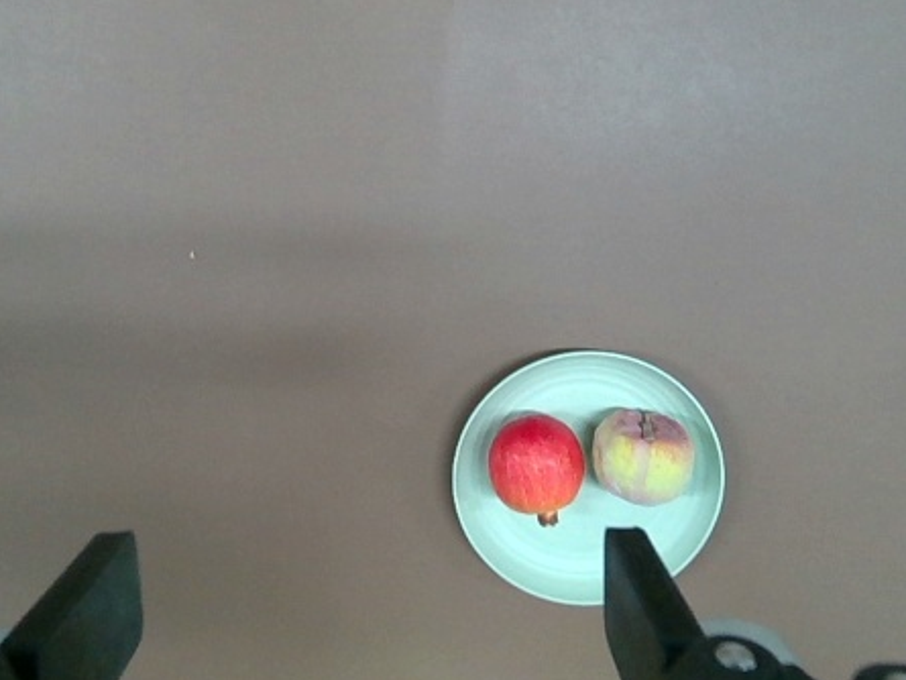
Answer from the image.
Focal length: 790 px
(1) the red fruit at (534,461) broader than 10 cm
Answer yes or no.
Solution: no
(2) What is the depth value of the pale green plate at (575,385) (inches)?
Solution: 25.8 in
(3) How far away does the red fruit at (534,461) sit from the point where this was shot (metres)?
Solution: 0.603 m
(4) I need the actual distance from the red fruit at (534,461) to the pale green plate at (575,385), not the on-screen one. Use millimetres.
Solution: 83 mm
